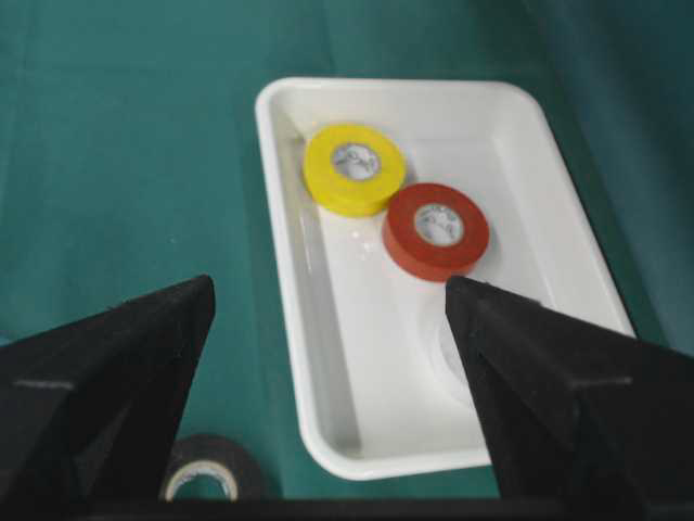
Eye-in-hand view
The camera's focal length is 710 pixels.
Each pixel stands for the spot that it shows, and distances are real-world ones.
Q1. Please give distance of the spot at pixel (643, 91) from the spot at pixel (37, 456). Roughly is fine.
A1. 551 millimeters

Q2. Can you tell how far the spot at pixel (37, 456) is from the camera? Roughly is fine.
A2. 81 millimeters

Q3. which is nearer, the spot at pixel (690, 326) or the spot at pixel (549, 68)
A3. The spot at pixel (690, 326)

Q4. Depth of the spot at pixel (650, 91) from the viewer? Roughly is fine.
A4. 532 millimeters

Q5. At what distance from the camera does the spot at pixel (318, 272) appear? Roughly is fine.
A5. 466 millimeters

